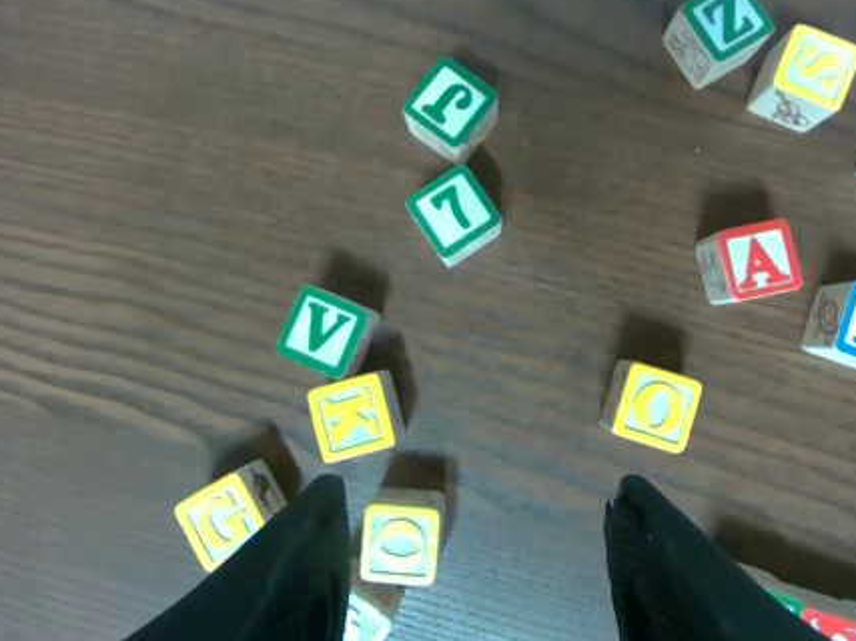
Shift needed to aim at the yellow block at pixel [818, 63], excluding any forward motion?
Answer: 14.3 centimeters to the right / 3.6 centimeters up.
Left/right offset of the yellow-edged block at pixel [355, 411] with respect to the end effector?
Answer: 4.7 centimeters to the left.
How far must I push the gripper forward so the fingertips line up with the yellow-edged block at pixel [355, 411]?
Answer: 14.0 centimeters.
